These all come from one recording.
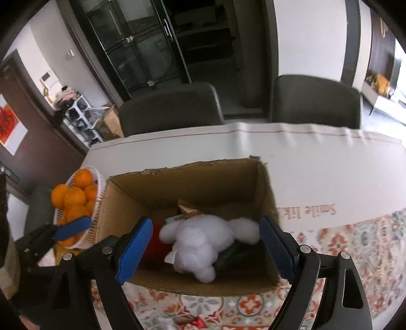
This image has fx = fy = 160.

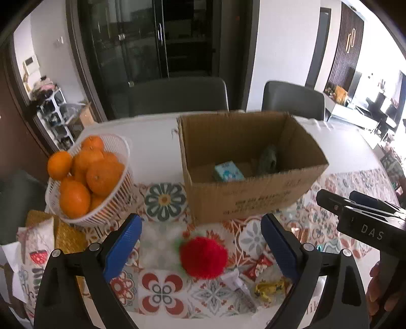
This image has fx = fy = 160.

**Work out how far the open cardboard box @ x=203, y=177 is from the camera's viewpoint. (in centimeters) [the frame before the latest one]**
21.1

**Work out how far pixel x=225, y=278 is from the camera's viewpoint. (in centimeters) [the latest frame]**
22.8

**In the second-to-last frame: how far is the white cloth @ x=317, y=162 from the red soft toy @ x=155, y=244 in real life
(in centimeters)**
39.5

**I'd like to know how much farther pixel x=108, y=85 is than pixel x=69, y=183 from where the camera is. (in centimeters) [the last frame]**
96.6

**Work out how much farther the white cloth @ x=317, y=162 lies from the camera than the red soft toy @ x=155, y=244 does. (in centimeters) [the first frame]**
7.7

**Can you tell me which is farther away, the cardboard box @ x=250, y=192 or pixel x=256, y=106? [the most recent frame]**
pixel x=256, y=106

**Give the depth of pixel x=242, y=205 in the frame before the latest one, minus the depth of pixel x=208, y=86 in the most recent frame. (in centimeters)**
-20.2

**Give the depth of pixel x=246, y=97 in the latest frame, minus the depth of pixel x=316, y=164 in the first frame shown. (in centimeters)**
100.1

